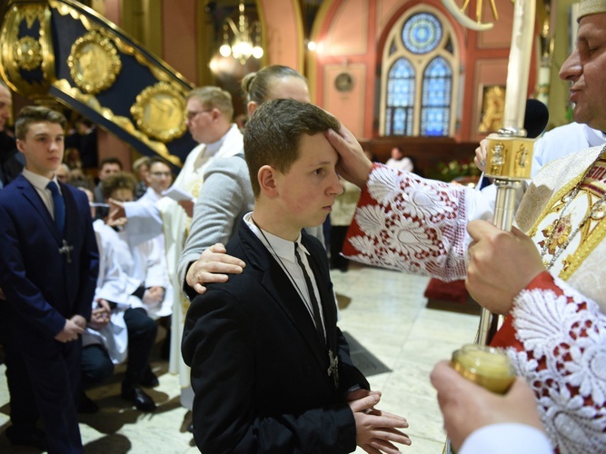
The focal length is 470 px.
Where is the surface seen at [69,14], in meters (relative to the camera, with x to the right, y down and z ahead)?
(-2.60, -2.37, 5.32)

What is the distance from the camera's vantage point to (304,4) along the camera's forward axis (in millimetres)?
12190

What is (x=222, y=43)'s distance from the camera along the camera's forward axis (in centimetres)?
1538

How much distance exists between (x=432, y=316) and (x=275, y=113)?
4124mm

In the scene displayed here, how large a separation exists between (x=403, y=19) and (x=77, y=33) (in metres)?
9.33

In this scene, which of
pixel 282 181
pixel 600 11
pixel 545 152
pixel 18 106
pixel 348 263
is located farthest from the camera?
pixel 348 263

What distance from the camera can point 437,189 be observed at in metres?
1.32

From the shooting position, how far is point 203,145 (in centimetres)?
302

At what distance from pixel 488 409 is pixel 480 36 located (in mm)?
12640

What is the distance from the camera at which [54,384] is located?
245 cm

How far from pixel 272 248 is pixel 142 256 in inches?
102

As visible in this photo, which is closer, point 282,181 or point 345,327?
point 282,181

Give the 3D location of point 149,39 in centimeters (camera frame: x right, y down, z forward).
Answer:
(-211, -258, 654)

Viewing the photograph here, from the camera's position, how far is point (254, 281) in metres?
1.22

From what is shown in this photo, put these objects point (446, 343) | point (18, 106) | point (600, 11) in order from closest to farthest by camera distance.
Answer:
1. point (600, 11)
2. point (446, 343)
3. point (18, 106)

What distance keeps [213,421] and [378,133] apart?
40.1 ft

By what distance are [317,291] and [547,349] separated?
0.78 m

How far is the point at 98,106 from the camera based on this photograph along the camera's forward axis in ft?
18.3

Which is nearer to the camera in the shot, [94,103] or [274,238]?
[274,238]

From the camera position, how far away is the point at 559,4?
4.17m

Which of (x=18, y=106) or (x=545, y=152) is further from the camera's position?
(x=18, y=106)

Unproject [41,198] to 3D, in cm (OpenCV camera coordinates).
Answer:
(-139, -15, 254)

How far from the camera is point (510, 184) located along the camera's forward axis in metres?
0.74
